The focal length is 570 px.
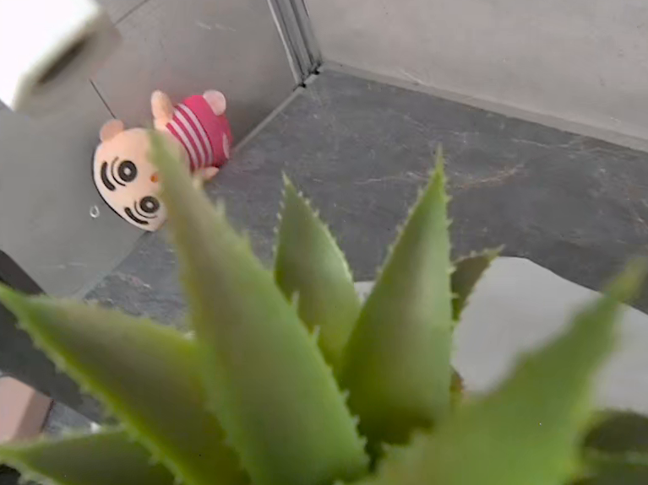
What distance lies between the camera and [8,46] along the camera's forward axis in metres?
0.13

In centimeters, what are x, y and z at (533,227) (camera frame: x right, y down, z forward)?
(19.2, -1.2, 50.9)

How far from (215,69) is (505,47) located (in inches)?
14.76

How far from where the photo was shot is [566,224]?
19.64 inches

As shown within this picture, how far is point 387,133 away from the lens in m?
0.67

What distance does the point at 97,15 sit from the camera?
132mm

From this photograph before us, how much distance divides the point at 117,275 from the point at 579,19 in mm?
543

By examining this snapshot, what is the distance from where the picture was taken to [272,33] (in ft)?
2.65

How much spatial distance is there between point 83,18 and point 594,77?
529 mm

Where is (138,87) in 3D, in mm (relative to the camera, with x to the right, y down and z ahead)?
(-222, -174, 707)

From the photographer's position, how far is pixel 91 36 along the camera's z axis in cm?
13.5

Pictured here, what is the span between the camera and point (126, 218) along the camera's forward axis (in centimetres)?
68.2

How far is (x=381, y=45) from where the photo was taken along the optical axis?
737 millimetres

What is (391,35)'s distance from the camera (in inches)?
27.98

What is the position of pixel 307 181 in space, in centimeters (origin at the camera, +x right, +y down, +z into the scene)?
(-1.9, -6.5, 66.2)
